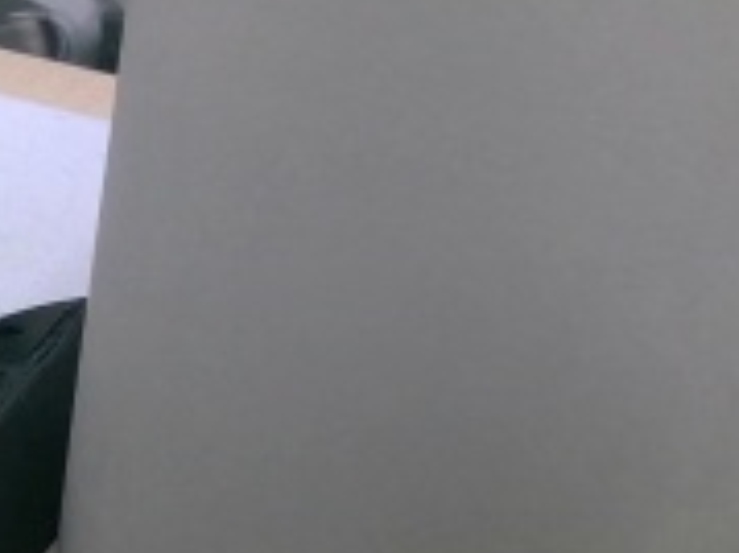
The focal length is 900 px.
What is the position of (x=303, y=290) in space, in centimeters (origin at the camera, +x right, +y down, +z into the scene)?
(-0.4, 0.1, 5.5)

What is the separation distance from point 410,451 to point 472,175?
0.02 m

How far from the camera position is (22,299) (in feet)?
1.13

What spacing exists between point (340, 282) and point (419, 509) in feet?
0.05

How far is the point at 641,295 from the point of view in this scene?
54 mm

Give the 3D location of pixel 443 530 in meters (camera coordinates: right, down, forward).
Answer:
(0.004, 0.015, 0.054)

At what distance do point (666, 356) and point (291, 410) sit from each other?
23 mm

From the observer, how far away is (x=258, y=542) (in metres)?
0.06

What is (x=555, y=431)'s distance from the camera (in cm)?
5.4

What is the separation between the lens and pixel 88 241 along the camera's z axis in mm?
390

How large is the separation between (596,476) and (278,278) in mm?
23

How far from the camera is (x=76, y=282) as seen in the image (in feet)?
1.19

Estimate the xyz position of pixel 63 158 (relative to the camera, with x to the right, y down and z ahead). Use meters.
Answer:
(-0.157, -0.060, 0.456)

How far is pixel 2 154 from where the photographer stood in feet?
1.47

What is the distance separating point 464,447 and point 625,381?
1.0cm

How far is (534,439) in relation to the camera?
5.4 cm

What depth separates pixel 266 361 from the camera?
56mm
